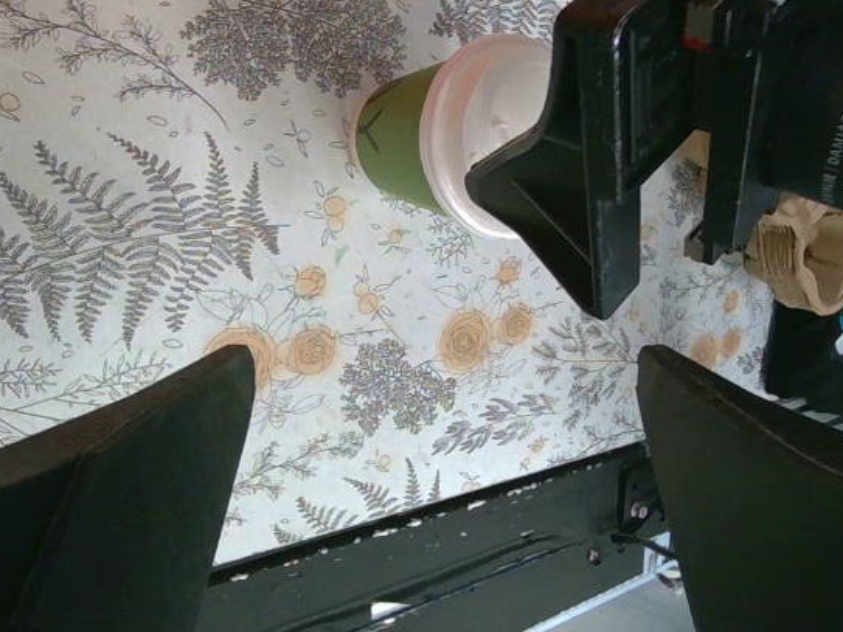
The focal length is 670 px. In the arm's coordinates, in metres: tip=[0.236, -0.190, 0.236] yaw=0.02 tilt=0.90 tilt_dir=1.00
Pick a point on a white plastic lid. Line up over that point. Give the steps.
White plastic lid: at (485, 103)
Going straight down, the gripper lands at: (193, 241)
Gap right in the image ≈ 0.087 m
Gap up in the image ≈ 0.063 m
Image right, in the arm's axes = (cos(yaw), sin(yaw)) = (cos(0.02), sin(0.02)) = (1.000, 0.020)
Image up, in the arm's axes = (-sin(yaw), cos(yaw)) = (-0.020, 1.000)
Move = gap right × image right + gap up × image up = 0.087 × (1.000, 0.020) + 0.063 × (-0.020, 1.000) = (0.086, 0.065) m
Goal = tip + move = (0.236, -0.190) + (0.086, 0.065) = (0.322, -0.125) m
Length of the move = √(0.086² + 0.065²) = 0.108 m
Lined up before moving (within 0.02 m)? 0.108 ≥ 0.02, so no
